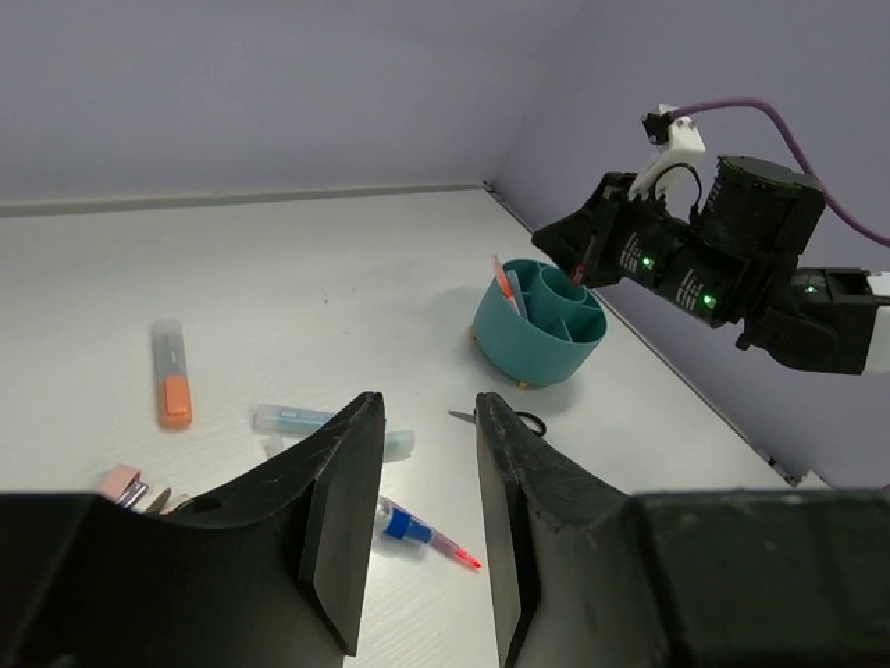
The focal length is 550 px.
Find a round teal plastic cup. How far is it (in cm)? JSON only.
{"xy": [536, 355], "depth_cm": 61.9}
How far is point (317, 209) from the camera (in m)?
0.761
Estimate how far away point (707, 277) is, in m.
0.415
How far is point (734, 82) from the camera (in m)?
0.737
